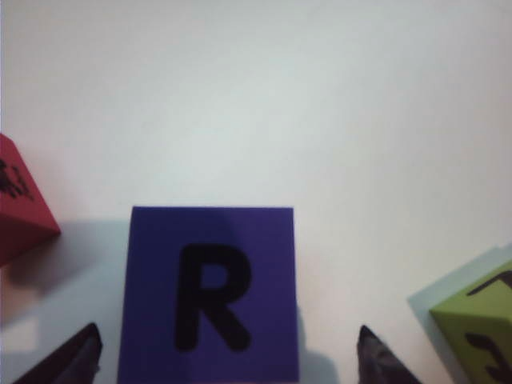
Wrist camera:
**Question:** If the red block at pixel [27, 222] tows the lime green block at pixel [474, 319] behind it, which way is the pair heading in the image, right or left?
**Answer:** left

**Question:** Does hugging the left side of the frame give more or less clearance from the purple block at pixel [158, 354] than hugging the right side?
**Answer:** less

**Question:** If the image were flipped so that up becomes down, which side of the purple block at pixel [158, 354] would the red block at pixel [27, 222] be on, right or left?
**Answer:** left

**Question:** To tow the lime green block at pixel [474, 319] further from the centre of the photo, which side of it should the rope be tied to, right or left?
**Answer:** right

